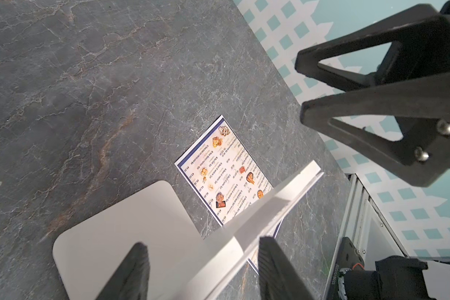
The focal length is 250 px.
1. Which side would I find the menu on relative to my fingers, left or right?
Right.
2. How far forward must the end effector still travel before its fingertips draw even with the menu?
27.0cm.
